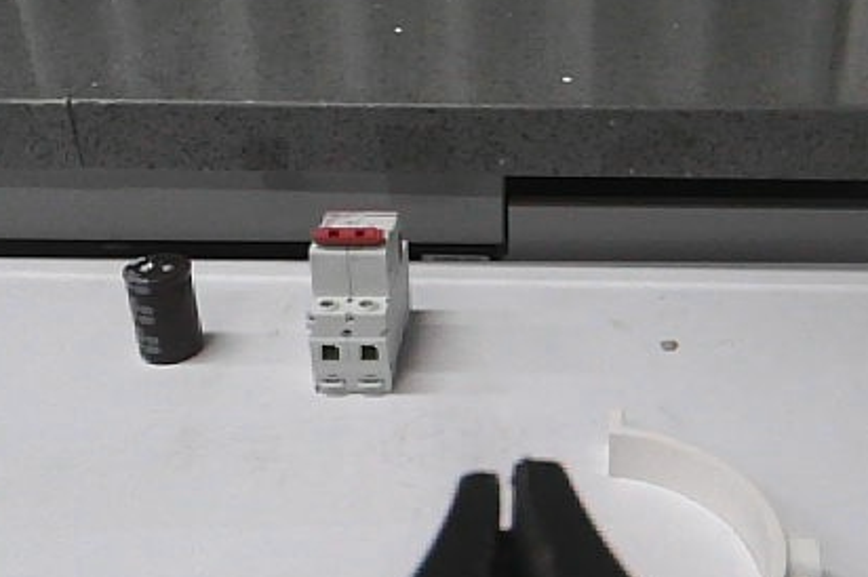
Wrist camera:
What would a ruler say the black cylinder is, lengthwise (cm)?
Looks like 5.3 cm.

The white breaker — how long is it (cm)?
It's about 8.2 cm long.

distance from the white breaker at pixel (359, 251) to the black cylinder at pixel (163, 304) (cm)?
Just about 10.0 cm.

